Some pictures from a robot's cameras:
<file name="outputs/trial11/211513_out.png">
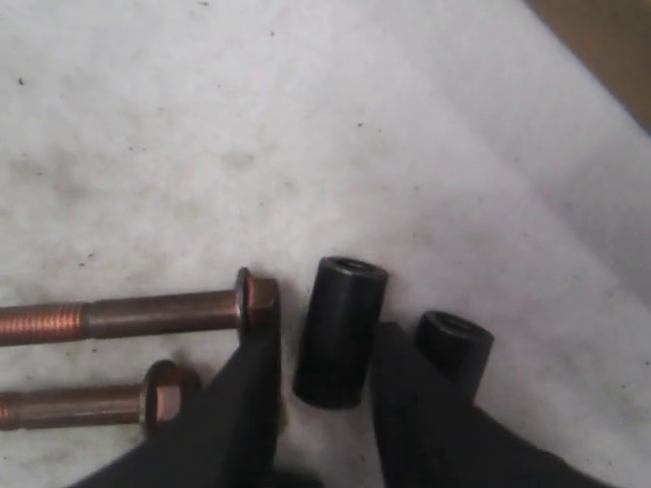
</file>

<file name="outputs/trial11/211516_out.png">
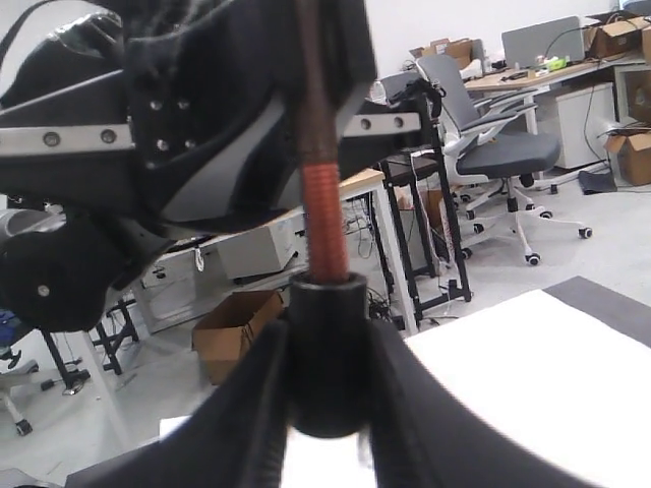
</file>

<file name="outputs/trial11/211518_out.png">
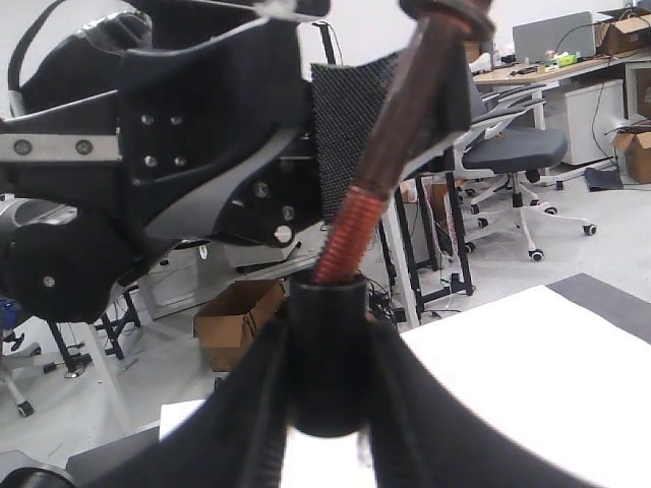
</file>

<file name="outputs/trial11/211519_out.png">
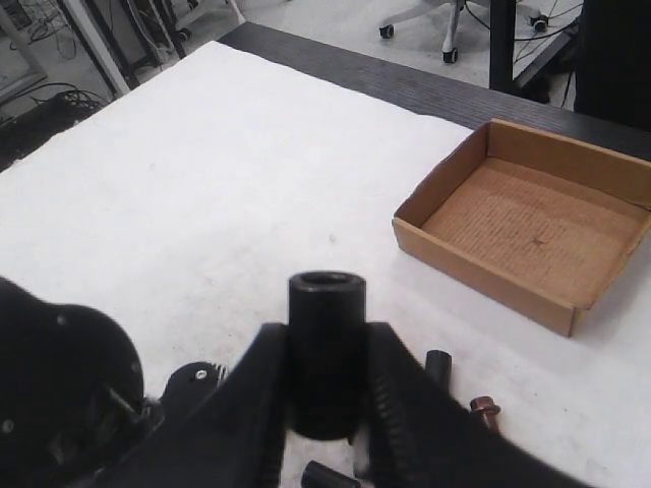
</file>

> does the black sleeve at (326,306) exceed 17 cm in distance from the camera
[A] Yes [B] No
B
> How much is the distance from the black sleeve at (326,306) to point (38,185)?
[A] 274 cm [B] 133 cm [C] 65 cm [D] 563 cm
C
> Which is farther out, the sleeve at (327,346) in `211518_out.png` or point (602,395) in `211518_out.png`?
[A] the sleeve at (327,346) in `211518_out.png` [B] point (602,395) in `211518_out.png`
B
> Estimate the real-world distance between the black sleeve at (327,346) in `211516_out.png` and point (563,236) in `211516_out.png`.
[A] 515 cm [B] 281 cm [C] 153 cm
B
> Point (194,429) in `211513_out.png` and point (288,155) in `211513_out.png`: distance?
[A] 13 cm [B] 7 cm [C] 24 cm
B
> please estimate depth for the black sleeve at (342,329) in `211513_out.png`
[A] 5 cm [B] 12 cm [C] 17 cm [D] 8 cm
B
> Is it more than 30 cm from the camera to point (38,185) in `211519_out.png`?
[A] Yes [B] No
A
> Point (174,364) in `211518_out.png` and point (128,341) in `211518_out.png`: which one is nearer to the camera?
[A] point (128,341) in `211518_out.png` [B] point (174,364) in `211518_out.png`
B
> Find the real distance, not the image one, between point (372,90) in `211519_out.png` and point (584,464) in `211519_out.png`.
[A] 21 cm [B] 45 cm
B
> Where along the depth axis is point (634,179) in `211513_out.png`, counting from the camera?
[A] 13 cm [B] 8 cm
A
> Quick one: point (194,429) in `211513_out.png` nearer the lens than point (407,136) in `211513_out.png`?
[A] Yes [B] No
A
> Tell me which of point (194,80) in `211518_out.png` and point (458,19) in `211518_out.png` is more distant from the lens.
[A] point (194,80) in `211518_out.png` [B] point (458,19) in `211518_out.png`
A
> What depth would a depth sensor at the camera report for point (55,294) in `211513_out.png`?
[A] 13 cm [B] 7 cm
A
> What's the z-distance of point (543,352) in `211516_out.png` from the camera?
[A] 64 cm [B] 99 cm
A
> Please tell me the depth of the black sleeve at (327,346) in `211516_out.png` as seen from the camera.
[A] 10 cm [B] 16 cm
A
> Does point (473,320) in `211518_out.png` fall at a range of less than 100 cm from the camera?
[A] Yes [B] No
A
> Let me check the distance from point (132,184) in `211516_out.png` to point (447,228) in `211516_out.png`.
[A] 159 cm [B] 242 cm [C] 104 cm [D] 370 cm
B
